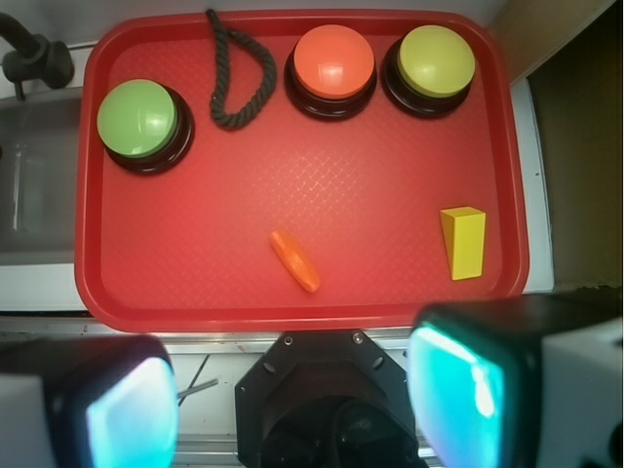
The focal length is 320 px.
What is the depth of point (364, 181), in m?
0.30
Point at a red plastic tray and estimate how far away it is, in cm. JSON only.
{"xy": [176, 257], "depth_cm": 28.9}
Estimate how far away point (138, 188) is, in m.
0.29
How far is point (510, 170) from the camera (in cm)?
28.6
